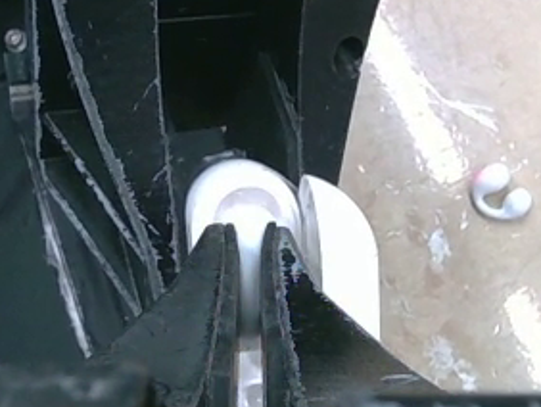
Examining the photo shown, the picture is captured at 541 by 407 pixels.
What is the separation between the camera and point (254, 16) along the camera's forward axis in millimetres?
179

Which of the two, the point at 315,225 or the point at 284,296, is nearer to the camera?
the point at 284,296

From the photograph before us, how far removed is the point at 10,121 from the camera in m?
0.41

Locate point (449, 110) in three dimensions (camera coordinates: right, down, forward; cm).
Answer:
(8.9, -4.7, 37.6)

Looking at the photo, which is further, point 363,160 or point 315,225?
point 363,160

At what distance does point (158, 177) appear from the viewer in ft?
0.51

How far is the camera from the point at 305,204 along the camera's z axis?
15.7cm

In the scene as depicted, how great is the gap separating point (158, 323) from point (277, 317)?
0.01 m

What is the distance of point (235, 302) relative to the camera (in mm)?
102

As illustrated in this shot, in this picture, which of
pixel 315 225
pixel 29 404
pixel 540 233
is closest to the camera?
pixel 29 404

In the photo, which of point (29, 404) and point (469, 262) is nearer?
point (29, 404)

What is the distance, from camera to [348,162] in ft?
1.24

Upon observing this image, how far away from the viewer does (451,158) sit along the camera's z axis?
14.55 inches

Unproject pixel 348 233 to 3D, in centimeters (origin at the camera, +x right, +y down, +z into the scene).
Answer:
(1.5, 0.6, 15.3)

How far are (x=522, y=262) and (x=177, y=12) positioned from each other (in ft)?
0.78

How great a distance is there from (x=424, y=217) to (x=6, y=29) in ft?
0.82

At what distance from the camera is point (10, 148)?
1.319ft

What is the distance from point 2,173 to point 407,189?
21.1 centimetres

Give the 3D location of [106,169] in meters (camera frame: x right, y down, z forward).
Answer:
(-0.037, -0.008, 0.171)

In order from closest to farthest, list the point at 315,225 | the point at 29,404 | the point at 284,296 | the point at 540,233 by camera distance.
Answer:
1. the point at 29,404
2. the point at 284,296
3. the point at 315,225
4. the point at 540,233

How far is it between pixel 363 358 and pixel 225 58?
116mm

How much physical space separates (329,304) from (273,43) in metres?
0.09

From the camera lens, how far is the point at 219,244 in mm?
129
